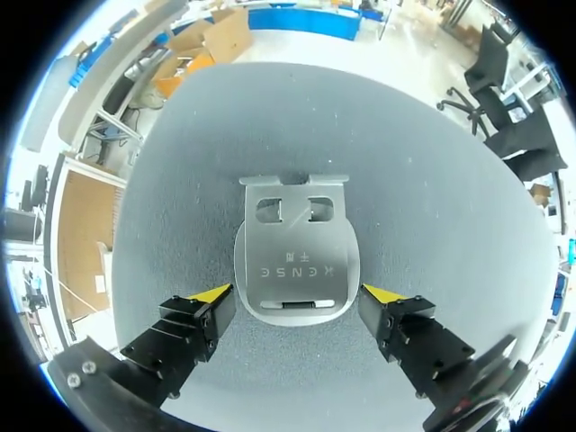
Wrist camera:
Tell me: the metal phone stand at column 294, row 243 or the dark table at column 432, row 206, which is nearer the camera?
The metal phone stand.
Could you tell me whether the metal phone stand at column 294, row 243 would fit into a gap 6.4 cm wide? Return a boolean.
False
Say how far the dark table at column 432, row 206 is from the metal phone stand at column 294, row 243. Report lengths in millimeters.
Approximately 120 mm.
